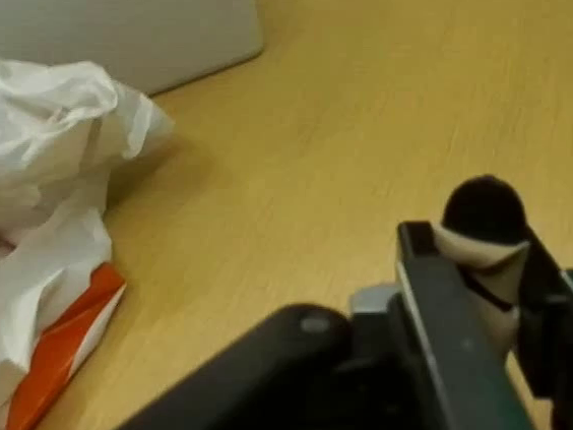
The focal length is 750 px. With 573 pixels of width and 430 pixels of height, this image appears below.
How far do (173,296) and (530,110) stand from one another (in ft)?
0.802

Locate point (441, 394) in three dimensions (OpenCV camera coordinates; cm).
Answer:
(1.9, 2.1, 9.0)

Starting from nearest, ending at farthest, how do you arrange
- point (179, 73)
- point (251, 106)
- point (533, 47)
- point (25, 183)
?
point (25, 183) → point (533, 47) → point (251, 106) → point (179, 73)

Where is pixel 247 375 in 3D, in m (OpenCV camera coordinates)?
(-0.005, 0.021, 0.102)

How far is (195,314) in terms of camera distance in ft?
1.303

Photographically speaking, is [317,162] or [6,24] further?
[6,24]

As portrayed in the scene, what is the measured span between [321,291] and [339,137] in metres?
0.137

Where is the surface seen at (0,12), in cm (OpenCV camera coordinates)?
(-19.6, -13.9, 51.8)

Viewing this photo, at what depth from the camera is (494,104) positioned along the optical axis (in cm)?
47.2

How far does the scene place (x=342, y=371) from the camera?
11.3 centimetres

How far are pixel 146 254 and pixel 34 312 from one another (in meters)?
0.089

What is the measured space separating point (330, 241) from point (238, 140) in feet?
0.445

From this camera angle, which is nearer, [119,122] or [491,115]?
[119,122]

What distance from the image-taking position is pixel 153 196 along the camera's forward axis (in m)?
0.490

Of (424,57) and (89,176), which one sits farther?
(424,57)

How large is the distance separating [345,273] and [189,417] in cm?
30.0

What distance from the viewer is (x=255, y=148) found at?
1.653 feet

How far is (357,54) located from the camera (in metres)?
0.567

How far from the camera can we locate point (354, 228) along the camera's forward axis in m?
0.415

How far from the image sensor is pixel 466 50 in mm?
531

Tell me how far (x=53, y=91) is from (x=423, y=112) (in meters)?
0.230

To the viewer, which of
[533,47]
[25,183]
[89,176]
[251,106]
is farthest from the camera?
[251,106]

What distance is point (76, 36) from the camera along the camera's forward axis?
54.4cm
